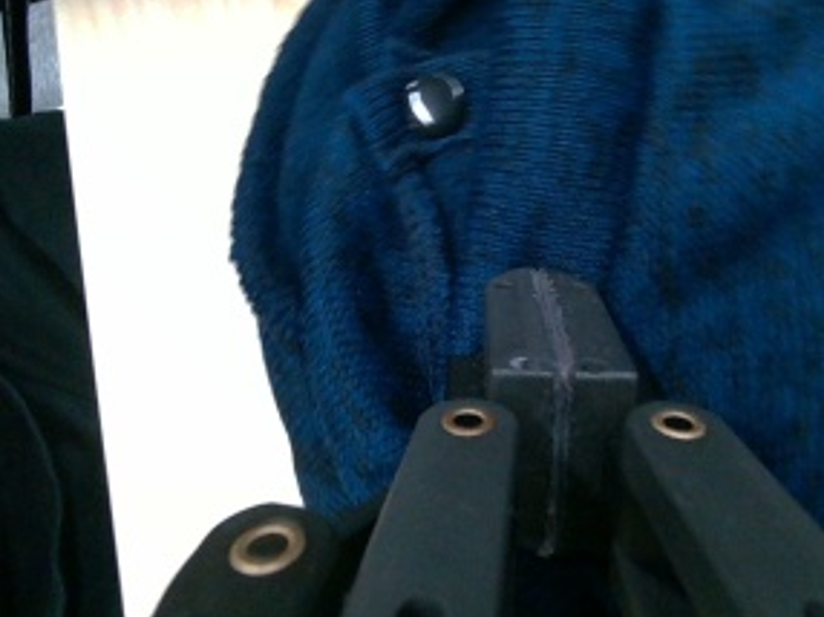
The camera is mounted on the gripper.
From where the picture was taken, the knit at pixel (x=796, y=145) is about 11.4 cm away.
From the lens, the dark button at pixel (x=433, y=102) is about 12.8 cm away.
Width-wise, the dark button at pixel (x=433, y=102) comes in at 1.1 cm.
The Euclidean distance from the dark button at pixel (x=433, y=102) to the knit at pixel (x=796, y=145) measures 7.0 cm.
